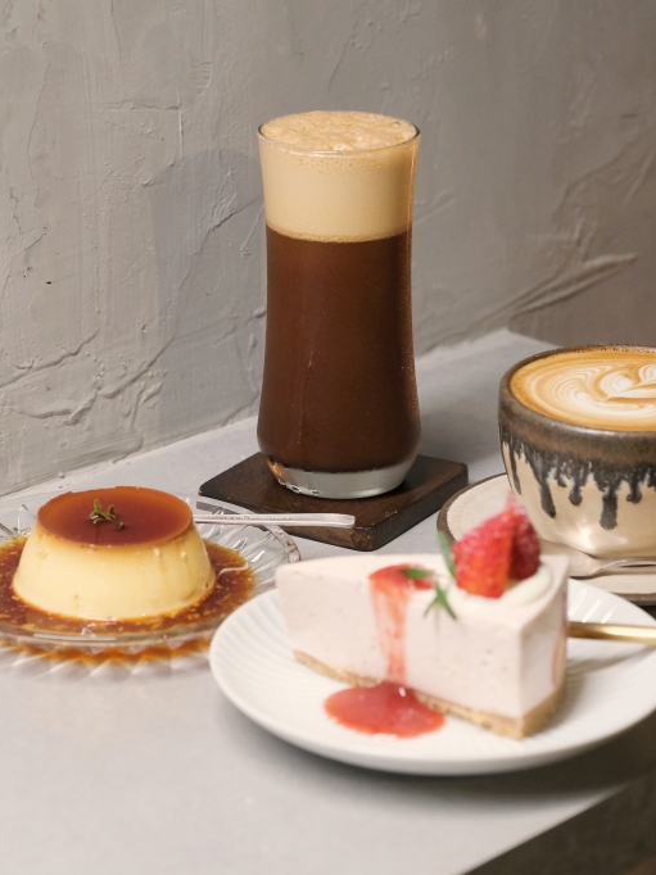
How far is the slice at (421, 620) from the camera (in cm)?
99.9
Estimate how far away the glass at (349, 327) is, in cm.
117.4
